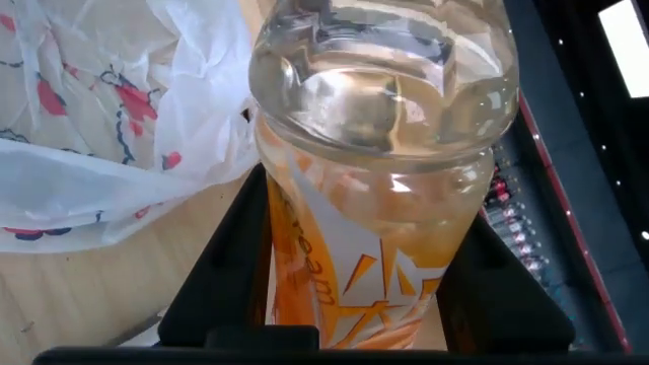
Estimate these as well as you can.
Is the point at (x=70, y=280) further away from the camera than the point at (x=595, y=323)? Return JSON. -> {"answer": false}
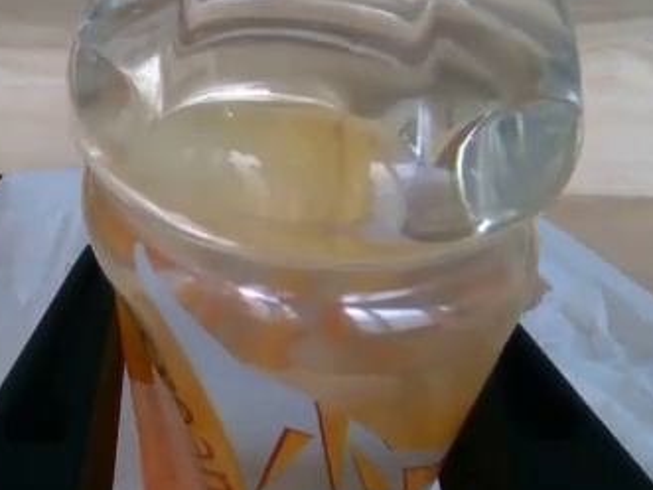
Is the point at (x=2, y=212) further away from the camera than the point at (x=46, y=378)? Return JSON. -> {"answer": true}
